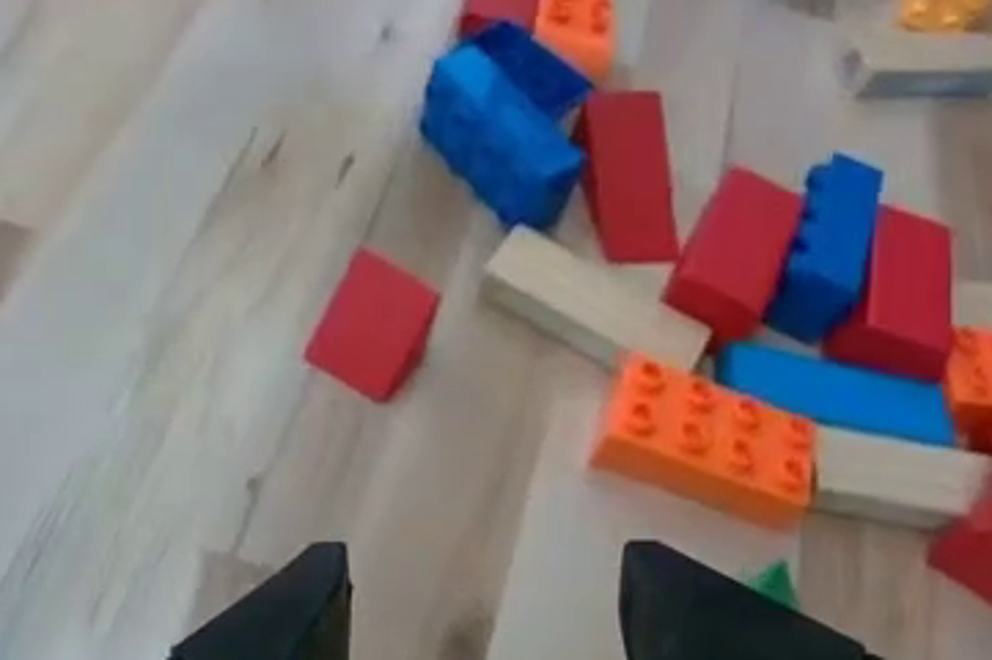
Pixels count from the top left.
[request] If the gripper's lateral error is its position minus the long blue block located at (847, 397)'s, with rightward positive in the camera view, is that error positive or negative?
[reply] negative
[request] For someone opposite the camera, to bring the long blue block located at (847, 397) closer to the red block located at (622, 130), should I say move it to your right or left?
[reply] right
[request] If the orange brick located at (696, 438) drifted to the right in the image and the small red cube-like brick located at (366, 345) didn't move, would the two get closer horizontally?
[reply] no
[request] Which side of the orange brick located at (696, 438) do I nudge, right or left, so it ends up farther from the middle of the image?
[reply] left
[request] If a finger tracing straight across the picture must touch the red block located at (622, 130) before the small red cube-like brick located at (366, 345), does it start from the left or right?
[reply] right
